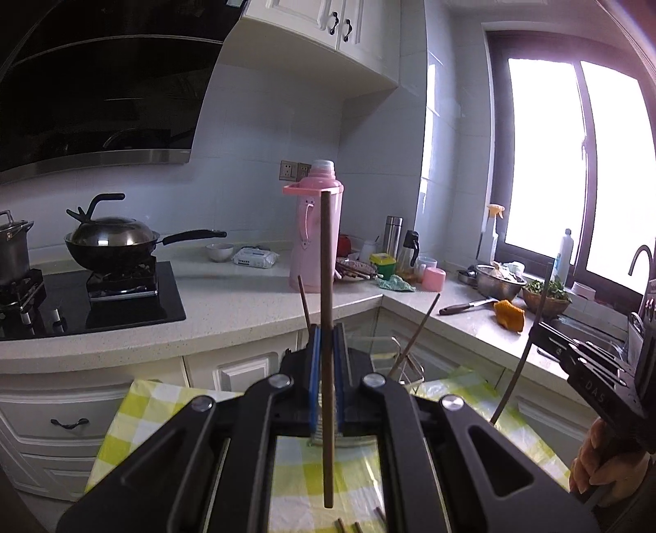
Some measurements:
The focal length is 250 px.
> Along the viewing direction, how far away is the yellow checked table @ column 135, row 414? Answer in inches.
11.8
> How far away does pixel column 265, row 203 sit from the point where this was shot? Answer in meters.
1.080
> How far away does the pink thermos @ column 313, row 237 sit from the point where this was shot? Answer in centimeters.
67.9
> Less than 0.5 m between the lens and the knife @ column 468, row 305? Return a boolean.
False
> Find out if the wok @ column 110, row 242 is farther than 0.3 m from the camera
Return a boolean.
True
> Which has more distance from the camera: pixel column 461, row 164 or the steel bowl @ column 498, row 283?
pixel column 461, row 164
